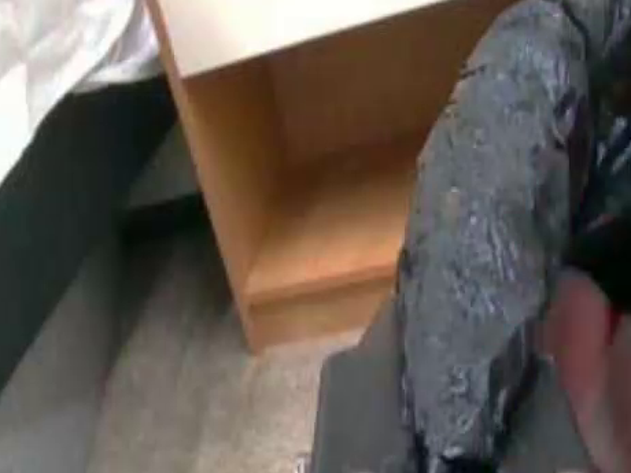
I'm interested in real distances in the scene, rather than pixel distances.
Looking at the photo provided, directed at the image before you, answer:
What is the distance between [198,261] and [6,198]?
0.512 meters

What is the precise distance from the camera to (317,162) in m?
1.039

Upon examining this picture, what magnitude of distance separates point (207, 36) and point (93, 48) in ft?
0.448

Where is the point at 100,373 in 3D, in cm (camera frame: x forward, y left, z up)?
(87.5, 27.6, -13.4)

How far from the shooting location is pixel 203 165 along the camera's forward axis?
0.762m

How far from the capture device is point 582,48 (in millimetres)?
155

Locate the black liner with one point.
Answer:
[482, 254]

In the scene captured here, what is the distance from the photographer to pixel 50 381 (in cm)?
71.2

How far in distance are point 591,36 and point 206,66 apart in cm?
59.7

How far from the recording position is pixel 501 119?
138 millimetres

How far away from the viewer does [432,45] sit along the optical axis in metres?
0.977

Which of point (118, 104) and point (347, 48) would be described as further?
point (347, 48)

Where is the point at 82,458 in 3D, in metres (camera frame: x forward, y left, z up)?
(0.756, 0.261, -0.188)

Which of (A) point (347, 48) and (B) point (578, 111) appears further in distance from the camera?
(A) point (347, 48)

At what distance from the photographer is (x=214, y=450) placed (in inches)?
28.75

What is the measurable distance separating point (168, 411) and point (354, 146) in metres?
0.427

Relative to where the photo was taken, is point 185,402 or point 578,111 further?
point 185,402

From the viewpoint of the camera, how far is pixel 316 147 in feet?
3.495
